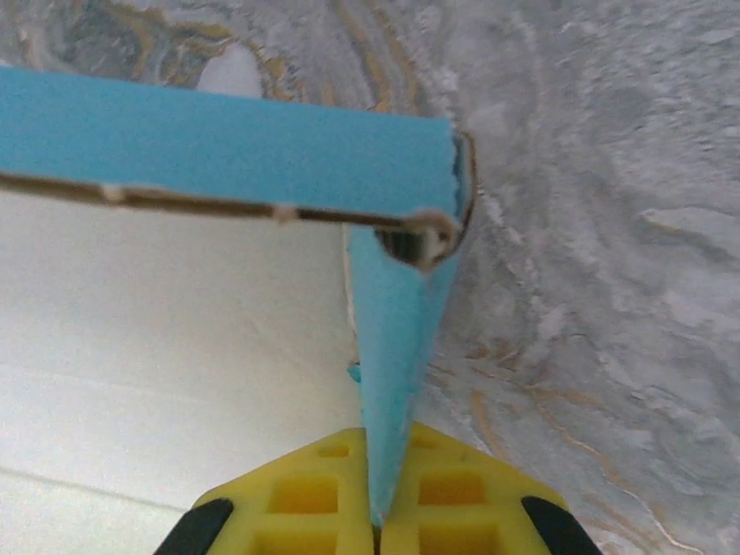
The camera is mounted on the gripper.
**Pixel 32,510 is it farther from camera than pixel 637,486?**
yes

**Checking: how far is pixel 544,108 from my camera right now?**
106 mm

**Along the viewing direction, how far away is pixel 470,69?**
108 mm

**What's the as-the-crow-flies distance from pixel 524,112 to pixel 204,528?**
105 mm

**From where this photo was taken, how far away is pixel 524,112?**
107 mm

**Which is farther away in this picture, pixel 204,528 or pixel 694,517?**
pixel 694,517

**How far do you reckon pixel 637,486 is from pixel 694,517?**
15 mm

